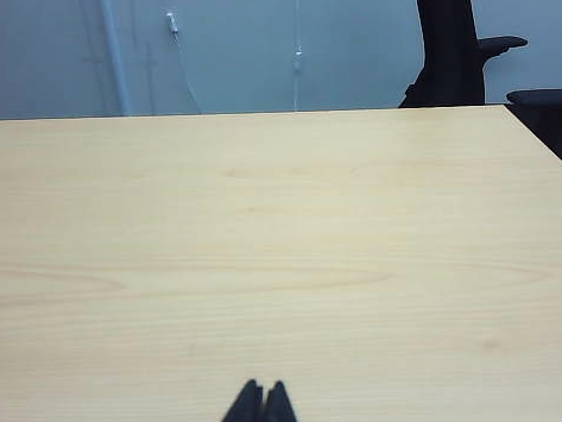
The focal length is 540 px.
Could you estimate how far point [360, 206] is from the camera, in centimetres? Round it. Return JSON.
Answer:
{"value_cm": 48}
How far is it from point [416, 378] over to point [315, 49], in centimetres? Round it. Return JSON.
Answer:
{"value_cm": 160}
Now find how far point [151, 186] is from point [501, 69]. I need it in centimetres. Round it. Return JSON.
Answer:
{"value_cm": 159}
